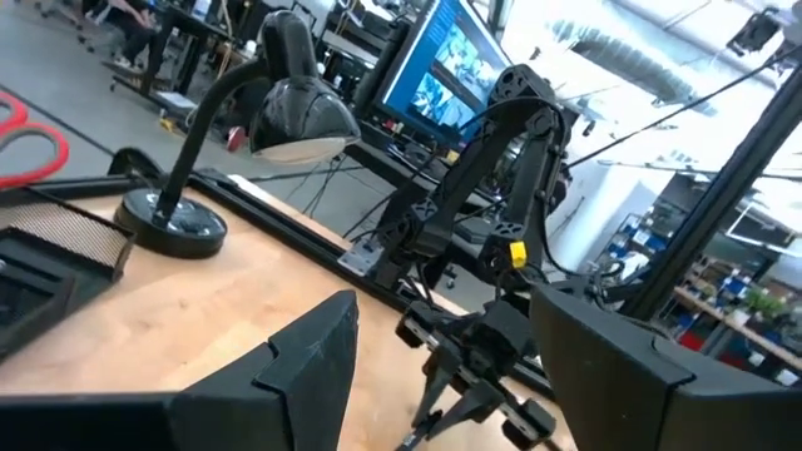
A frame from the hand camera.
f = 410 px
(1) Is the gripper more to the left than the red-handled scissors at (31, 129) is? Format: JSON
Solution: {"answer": false}
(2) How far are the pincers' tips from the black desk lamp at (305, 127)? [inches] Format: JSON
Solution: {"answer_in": 14.7}
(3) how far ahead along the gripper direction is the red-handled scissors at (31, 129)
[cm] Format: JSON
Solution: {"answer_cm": 18.8}
